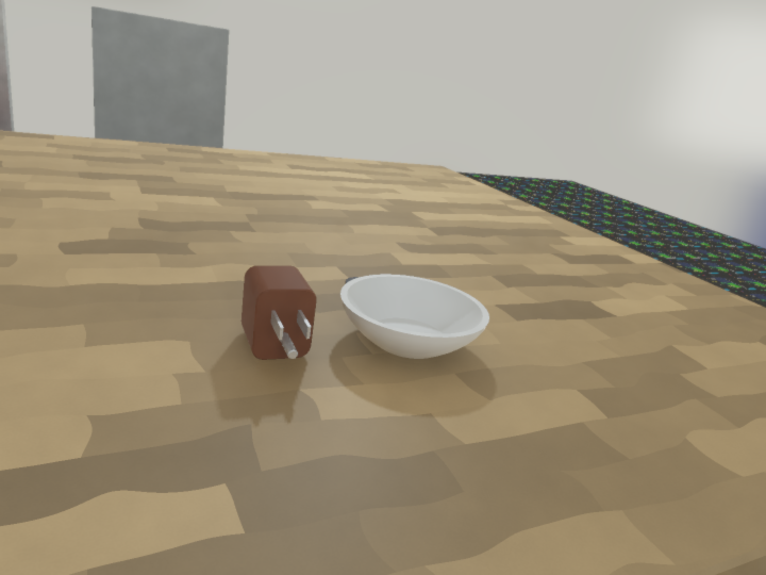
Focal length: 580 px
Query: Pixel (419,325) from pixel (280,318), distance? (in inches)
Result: 3.7
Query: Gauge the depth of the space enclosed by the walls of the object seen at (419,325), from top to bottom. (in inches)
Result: 0.8
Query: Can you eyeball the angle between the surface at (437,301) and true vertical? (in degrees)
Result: 37
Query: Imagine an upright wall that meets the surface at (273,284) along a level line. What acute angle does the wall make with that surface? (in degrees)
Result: 89
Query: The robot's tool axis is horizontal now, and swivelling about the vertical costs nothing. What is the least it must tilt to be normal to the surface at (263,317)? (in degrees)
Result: 0
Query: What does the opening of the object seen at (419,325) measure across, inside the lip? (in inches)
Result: 3.0
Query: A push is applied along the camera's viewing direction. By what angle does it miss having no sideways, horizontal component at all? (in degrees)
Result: 69
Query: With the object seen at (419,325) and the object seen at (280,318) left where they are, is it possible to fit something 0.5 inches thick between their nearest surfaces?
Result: yep
